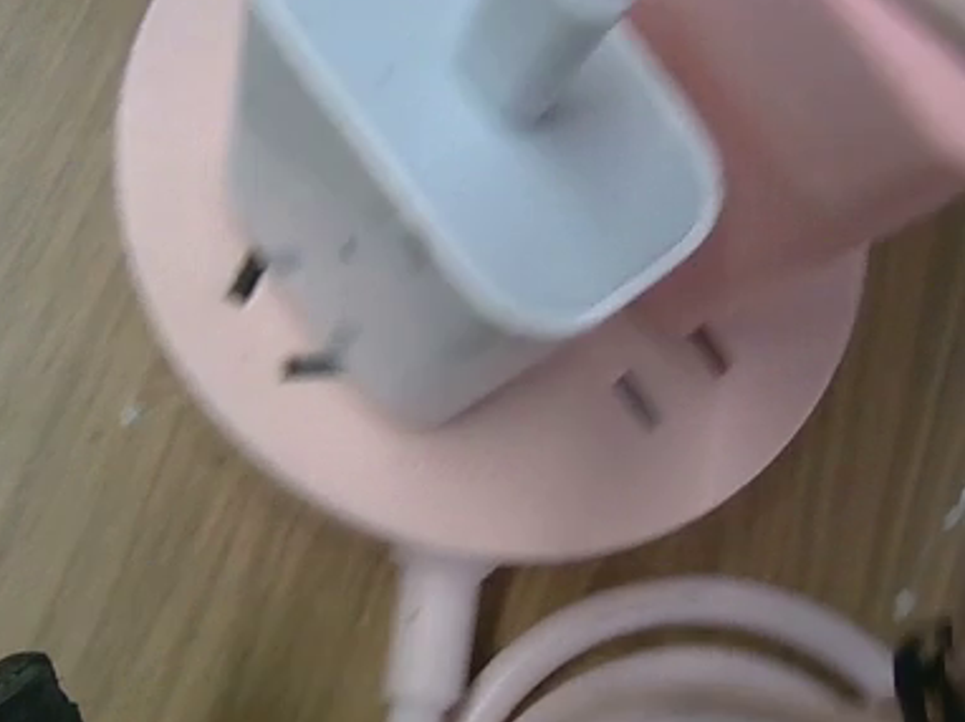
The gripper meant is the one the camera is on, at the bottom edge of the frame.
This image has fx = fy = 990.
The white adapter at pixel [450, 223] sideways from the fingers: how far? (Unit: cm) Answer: 0.5 cm to the left
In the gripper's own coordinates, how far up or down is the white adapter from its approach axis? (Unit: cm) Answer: 4.7 cm up
